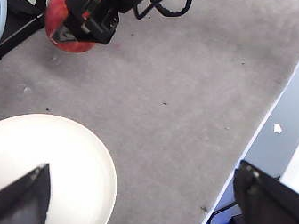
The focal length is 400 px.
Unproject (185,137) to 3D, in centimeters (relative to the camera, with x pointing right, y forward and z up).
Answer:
(4.9, 55.4, -3.5)

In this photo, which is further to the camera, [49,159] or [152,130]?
[152,130]

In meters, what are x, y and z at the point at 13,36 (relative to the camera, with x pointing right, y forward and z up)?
(-0.207, 0.610, 0.116)

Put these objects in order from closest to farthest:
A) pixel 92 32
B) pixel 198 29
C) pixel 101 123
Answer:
pixel 92 32 < pixel 101 123 < pixel 198 29

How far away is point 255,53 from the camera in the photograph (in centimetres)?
66.2

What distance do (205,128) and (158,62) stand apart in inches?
5.33

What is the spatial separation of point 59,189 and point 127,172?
0.086 m

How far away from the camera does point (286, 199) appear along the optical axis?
0.340 feet

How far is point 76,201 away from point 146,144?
121 millimetres

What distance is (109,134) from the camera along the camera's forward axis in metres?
0.546

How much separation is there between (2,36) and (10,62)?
0.040 meters

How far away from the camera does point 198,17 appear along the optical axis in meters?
0.704

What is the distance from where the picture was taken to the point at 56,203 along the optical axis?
0.476m

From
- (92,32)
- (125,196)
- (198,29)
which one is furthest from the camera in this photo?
(198,29)

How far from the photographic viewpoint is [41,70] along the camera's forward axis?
1.968ft

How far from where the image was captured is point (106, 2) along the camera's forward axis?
17.35 inches

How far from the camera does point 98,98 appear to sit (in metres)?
0.580

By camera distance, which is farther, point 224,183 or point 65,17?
point 224,183

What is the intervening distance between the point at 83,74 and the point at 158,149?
0.552 feet

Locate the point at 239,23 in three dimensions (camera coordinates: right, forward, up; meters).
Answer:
(0.157, 0.704, 0.155)

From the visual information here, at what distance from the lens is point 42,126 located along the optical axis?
0.521 meters

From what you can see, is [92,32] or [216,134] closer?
[92,32]

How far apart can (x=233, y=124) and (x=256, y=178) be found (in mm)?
467
